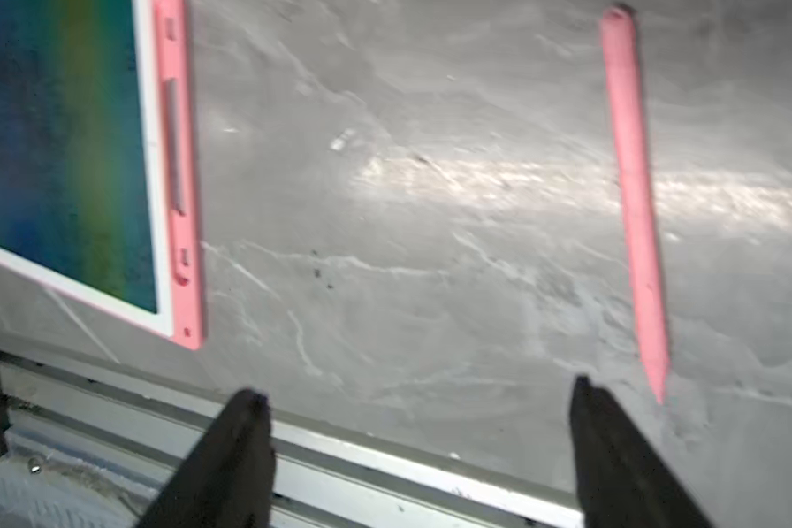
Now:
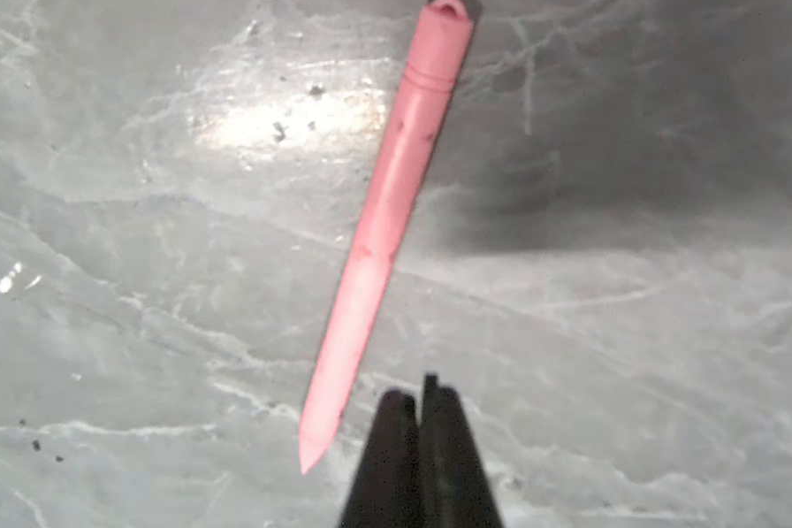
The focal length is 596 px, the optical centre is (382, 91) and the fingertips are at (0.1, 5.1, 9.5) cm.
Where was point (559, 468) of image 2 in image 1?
[703, 343]
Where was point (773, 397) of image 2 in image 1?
out of view
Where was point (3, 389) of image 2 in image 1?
[309, 224]
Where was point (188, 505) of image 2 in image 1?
[410, 340]
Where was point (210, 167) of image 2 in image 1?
[495, 73]
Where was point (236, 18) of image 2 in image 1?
out of view
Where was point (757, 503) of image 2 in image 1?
out of view
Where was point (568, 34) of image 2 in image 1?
[745, 3]
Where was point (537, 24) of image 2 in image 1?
out of view
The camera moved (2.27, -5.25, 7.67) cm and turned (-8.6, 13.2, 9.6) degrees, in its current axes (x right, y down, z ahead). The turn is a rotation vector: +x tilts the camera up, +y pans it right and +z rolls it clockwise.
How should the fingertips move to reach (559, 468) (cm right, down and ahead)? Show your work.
Match in image 1: (703, 343)
Lens distortion: small
With the camera's turn undone = (703, 343) rotated by (8.6, -13.2, -9.6) degrees = (559, 187)
Disparity in y = 187 - 468 = -281 px
Pixels from centre = 187 - 91 = 96 px
Depth = (focal length · move down - pixels from centre · move ahead) / disparity = (596 · (-5.25) - 96 · 7.67) / (-281) = (-3129 - 736.32) / (-281) = -3865.32 / (-281) = 13.8 cm
Right of the camera ≈ 4.1 cm
Down from the camera ≈ 8.2 cm
Offset = (right, down, depth) - fingertips = (4.1, 8.2, 13.8) - (0.1, 5.1, 9.5) = (4.0, 3.1, 4.3) cm
Between the fingers? no
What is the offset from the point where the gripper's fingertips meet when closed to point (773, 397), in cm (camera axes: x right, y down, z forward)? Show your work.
Match in image 1: out of view, so can't triangulate
Depth by eye ≈ 12.1 cm
Right of the camera ≈ 7.9 cm
Down from the camera ≈ 5.8 cm
Offset = (right, down, depth) - fingertips = (7.9, 5.8, 12.1) - (0.1, 5.1, 9.5) = (7.8, 0.7, 2.6) cm
Between the fingers? no
